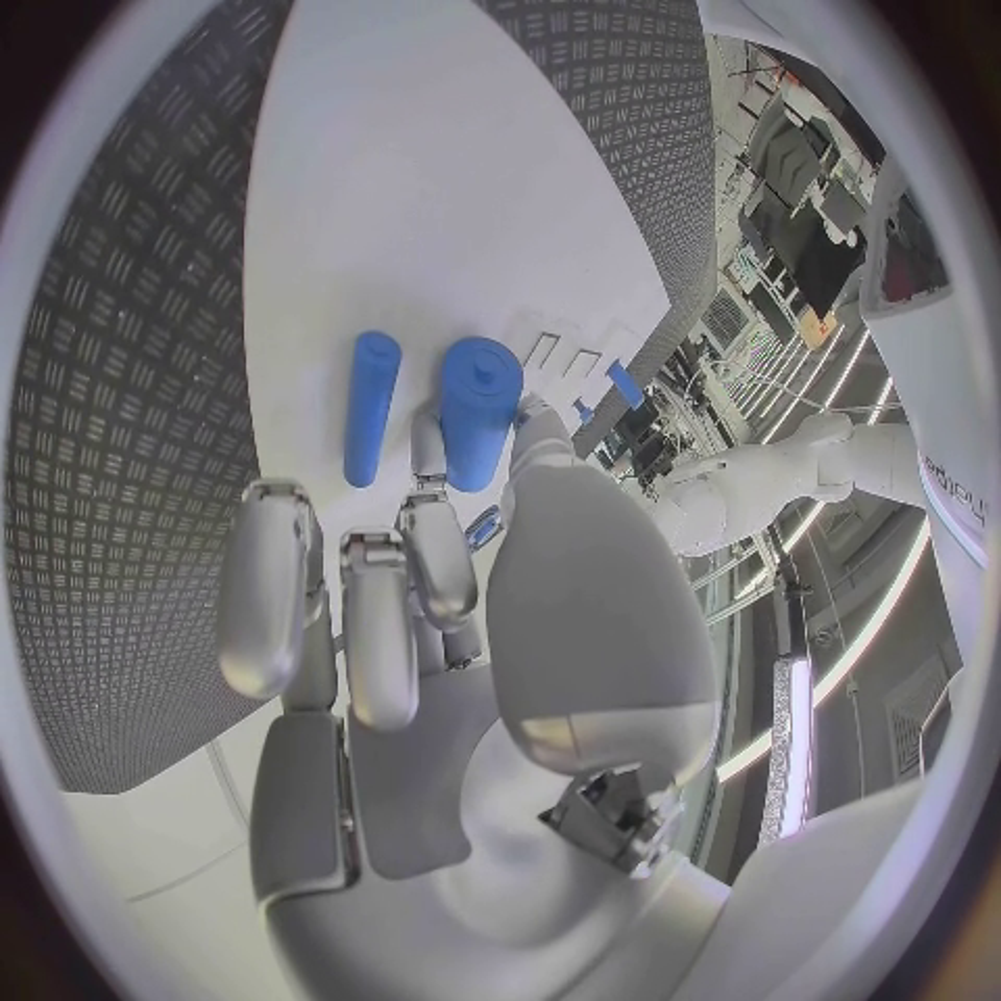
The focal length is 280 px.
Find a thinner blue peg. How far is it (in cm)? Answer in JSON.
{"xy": [368, 407], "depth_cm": 8.6}
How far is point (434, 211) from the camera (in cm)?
6.4
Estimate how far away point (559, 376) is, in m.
0.196
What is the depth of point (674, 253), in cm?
17.9
